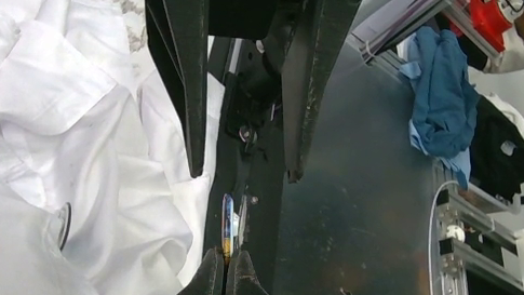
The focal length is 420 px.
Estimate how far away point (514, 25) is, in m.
1.398
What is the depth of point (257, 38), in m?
0.215
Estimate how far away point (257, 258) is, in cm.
54.7
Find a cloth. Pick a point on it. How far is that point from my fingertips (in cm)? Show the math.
Where the fingertips would meet: at (228, 259), depth ≈ 14.9 cm
Cloth: at (444, 111), depth ≈ 87.1 cm
Ahead = object depth - fingertip depth = 87.1 - 14.9 = 72.2 cm
Right of the fingertips ≈ 41.5 cm
Down from the fingertips ≈ -21.4 cm
Distance = sqrt(ahead^2 + right^2 + down^2) = sqrt(72.2^2 + 41.5^2 + (-21.4)^2) = 86.0 cm
